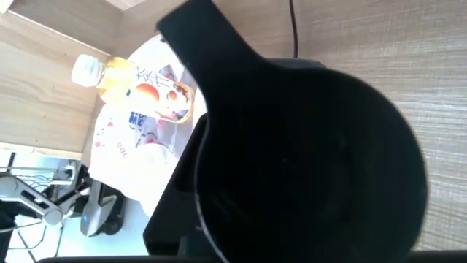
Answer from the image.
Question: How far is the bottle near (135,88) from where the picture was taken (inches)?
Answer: 13.2 in

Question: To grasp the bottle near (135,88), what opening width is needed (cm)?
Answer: 6.4 cm

